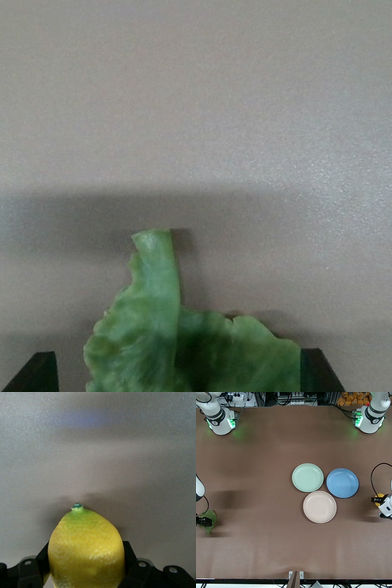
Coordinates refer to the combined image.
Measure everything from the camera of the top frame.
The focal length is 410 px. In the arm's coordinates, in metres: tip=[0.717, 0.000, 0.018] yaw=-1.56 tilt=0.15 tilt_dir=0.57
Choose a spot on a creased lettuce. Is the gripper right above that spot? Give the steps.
Creased lettuce: at (204, 386)
Where the gripper would land: (186, 340)
Gap right in the image ≈ 0.009 m
Gap up in the image ≈ -0.020 m
Image right, in the arm's axes = (cos(yaw), sin(yaw)) = (cos(-1.56), sin(-1.56)) = (0.011, -1.000)
Image up, in the arm's axes = (-sin(yaw), cos(yaw)) = (1.000, 0.011)
Move = gap right × image right + gap up × image up = 0.009 × (0.011, -1.000) + (-0.020) × (1.000, 0.011) = (-0.020, -0.009) m
New position = tip + move = (0.717, 0.000) + (-0.020, -0.009) = (0.697, -0.009) m
Length of the move = √((-0.020)² + (-0.009)²) = 0.022 m
Lined up (within 0.02 m)? 0.022 ≥ 0.02, so no
